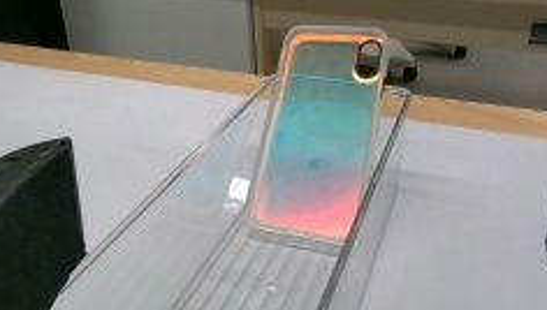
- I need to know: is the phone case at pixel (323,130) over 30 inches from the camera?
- No.
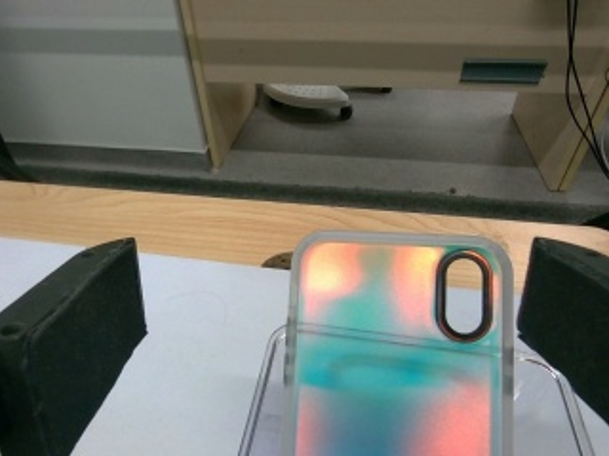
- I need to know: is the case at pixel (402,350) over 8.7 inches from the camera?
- No.
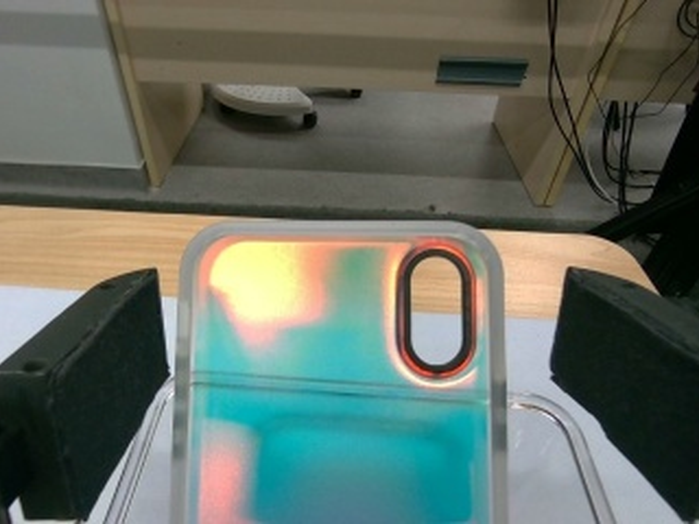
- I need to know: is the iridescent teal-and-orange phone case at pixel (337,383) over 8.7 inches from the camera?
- No.
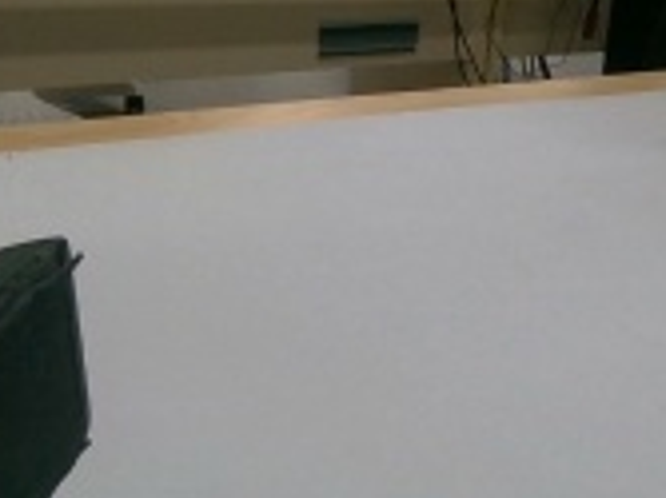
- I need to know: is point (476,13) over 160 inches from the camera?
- No.
